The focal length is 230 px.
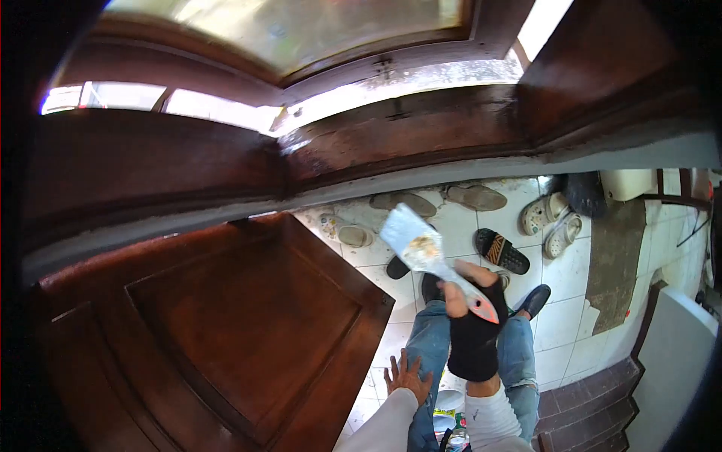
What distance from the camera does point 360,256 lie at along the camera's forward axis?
103.2 centimetres

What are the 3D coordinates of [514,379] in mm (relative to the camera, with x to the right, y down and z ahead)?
(414, 419, 500)

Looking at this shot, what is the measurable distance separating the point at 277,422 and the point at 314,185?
41.7 cm

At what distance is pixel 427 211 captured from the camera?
0.894m

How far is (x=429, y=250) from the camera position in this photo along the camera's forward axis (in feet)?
0.981

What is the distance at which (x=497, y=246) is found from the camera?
2.684 feet

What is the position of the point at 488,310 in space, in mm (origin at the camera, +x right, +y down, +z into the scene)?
(132, 84, 238)

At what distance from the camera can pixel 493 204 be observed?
2.687ft

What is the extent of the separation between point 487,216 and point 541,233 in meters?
0.274

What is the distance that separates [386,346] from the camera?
42.98 inches

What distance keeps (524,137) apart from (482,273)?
0.637 feet

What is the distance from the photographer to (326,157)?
32.5 centimetres

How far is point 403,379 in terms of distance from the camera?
51.9cm

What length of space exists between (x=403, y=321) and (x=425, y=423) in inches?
24.29

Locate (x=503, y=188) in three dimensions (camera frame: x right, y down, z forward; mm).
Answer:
(522, -205, 831)

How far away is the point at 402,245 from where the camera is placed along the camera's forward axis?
1.081 ft

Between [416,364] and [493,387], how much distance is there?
0.333 metres
